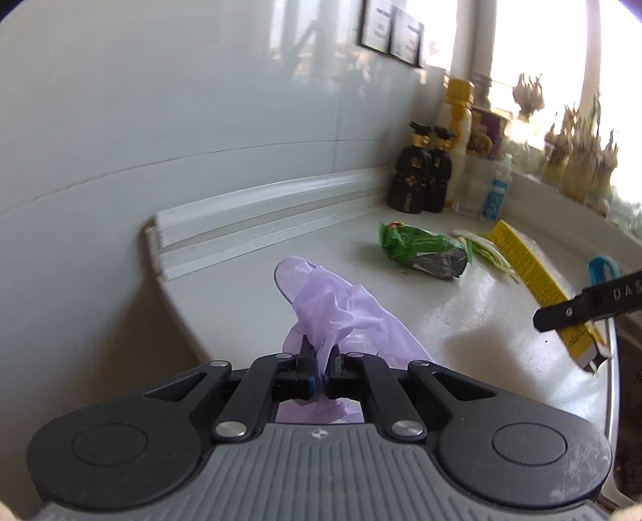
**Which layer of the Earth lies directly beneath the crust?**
The mantle

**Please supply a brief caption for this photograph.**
Robotic gripper at work over a cluttered counter

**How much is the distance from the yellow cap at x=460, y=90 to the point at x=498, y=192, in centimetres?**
Approx. 19 cm

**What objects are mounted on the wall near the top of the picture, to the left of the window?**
Two dark-framed pictures

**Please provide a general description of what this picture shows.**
A black robotic gripper holds a crumpled piece of thin purple material over a pale counter, with bottles, packages and a bright window beyond.

